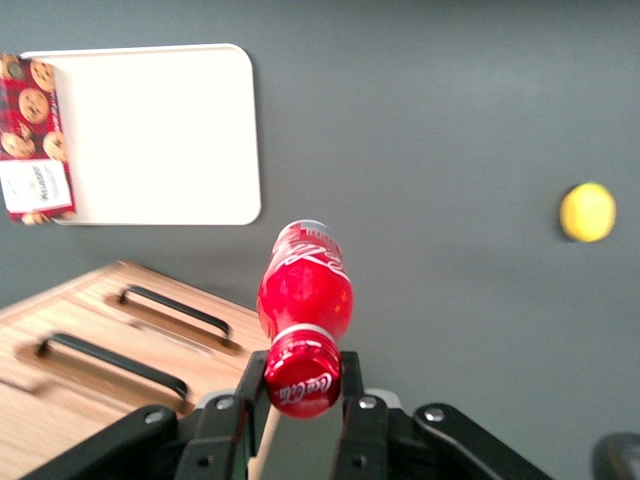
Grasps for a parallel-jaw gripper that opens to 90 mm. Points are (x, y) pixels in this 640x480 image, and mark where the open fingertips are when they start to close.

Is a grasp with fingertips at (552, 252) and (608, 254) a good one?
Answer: No

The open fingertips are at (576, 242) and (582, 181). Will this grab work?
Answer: Yes

